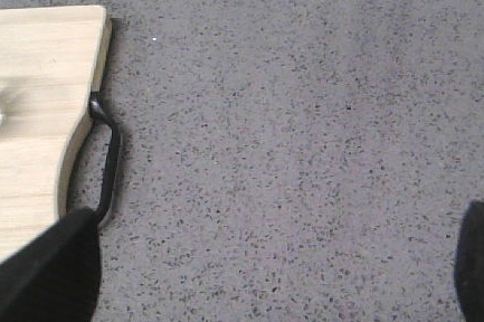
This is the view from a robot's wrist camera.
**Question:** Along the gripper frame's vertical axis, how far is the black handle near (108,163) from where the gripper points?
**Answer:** Down by 7.9 cm

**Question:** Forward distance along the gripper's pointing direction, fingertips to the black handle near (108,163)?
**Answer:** 19.0 cm

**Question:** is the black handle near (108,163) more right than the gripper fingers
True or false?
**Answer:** False

